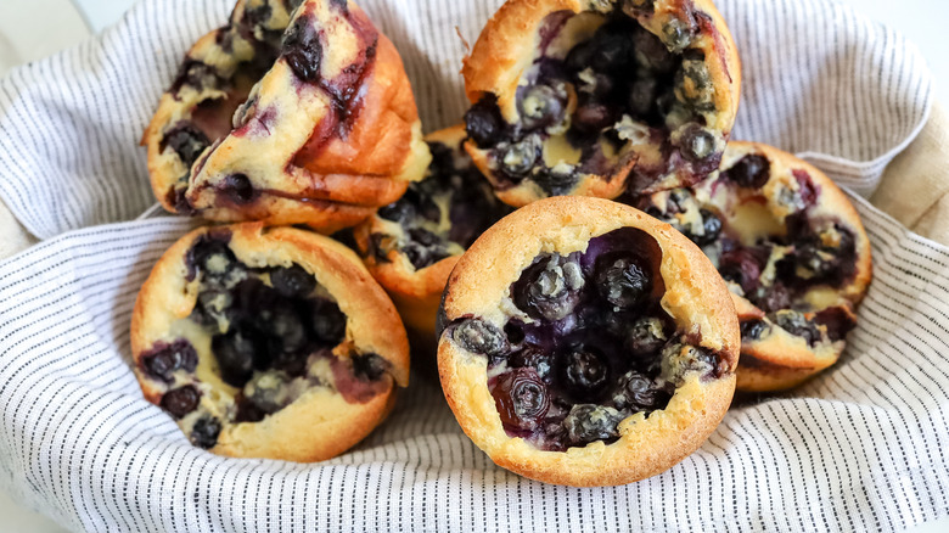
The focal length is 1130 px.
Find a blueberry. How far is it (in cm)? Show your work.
Pixel: (549, 289)
Opposite edges: (517, 307), (579, 269)
Apparent span = √((579 − 517)² + (307 − 269)²) = 73 px
Real span ≈ 1.6 cm
Distance = focal length × real span / apparent span = 1130 × 1.6 / 73 = 24.8 cm
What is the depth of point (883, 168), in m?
0.310
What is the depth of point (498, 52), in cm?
27.8
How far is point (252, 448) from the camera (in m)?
0.288
